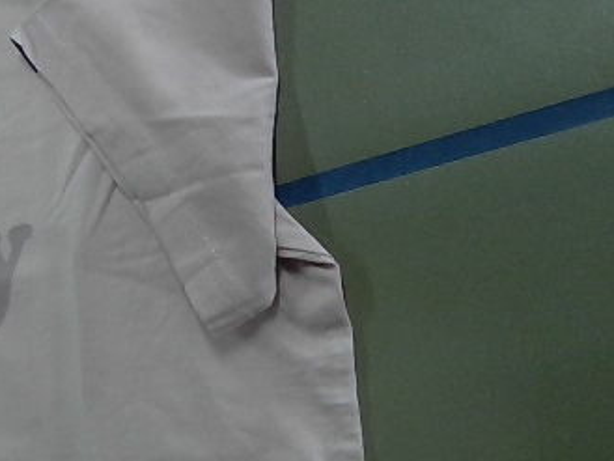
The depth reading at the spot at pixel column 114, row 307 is thirty-six centimetres.
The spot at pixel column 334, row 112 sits thirty-four centimetres from the camera.
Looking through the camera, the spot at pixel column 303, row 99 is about thirty-four centimetres away.
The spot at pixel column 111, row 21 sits thirty-seven centimetres from the camera.
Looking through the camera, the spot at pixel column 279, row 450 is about thirty-three centimetres away.
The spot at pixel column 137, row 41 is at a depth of thirty-six centimetres.
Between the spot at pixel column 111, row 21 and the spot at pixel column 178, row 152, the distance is seven centimetres.
